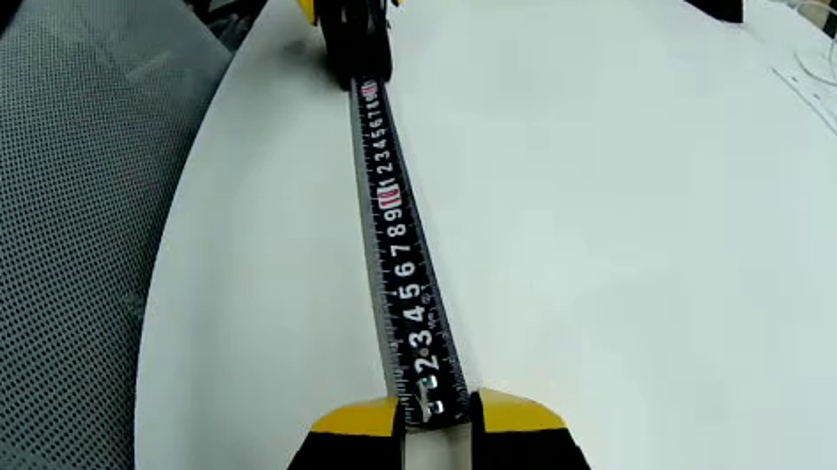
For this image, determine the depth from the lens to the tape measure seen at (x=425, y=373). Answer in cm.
around 12.4 centimetres
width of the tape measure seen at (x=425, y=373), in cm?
around 2.5 centimetres
